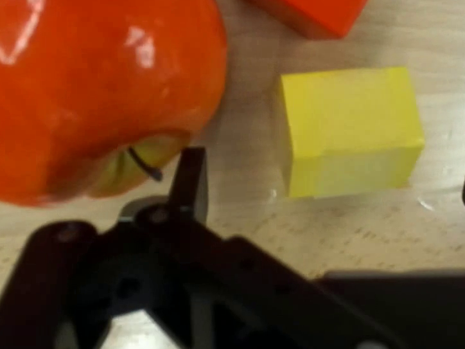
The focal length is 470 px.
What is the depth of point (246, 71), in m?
0.168
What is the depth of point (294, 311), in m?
0.075
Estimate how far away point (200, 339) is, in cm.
9.9
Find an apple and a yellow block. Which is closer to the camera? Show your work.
Apple: pixel (49, 61), depth ≈ 9.2 cm
Yellow block: pixel (351, 123), depth ≈ 13.8 cm
Depths: 9.2 < 13.8
Closer: apple
